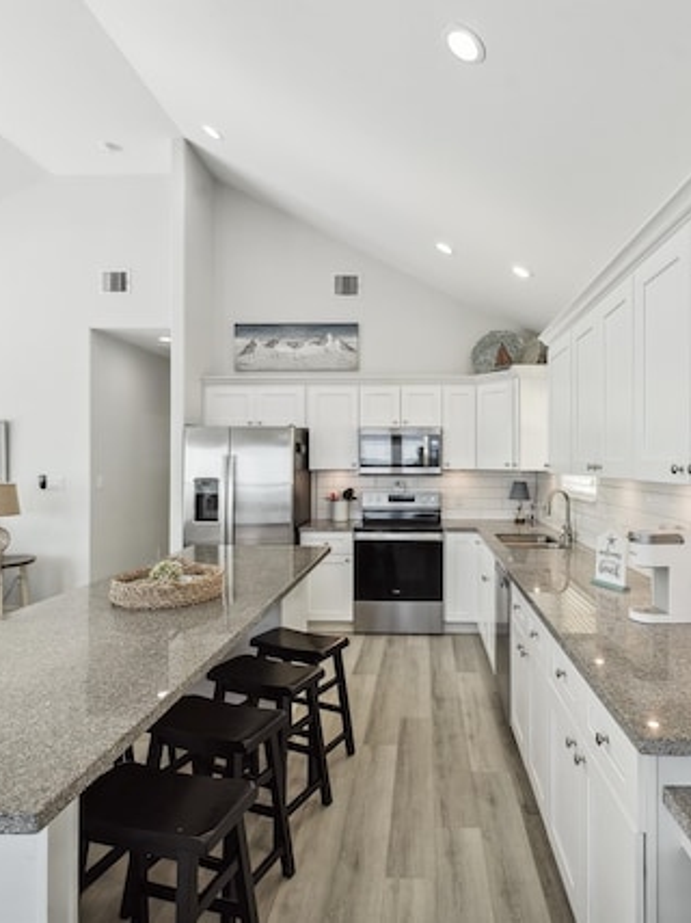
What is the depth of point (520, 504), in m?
5.215
